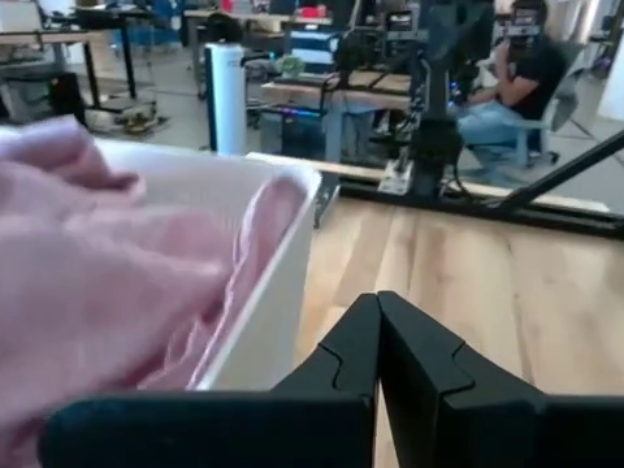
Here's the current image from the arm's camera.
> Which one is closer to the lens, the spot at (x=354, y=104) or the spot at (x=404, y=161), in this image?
In the comparison between the spot at (x=354, y=104) and the spot at (x=404, y=161), the closer to the camera is the spot at (x=404, y=161).
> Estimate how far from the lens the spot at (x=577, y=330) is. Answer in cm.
The camera depth at the spot at (x=577, y=330) is 46.8 centimetres.
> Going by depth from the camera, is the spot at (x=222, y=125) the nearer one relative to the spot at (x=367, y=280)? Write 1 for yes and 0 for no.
0
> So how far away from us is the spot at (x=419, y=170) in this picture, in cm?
The distance between the lens and the spot at (x=419, y=170) is 75.2 centimetres.
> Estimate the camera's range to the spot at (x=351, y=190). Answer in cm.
In camera coordinates, the spot at (x=351, y=190) has a depth of 79.0 centimetres.
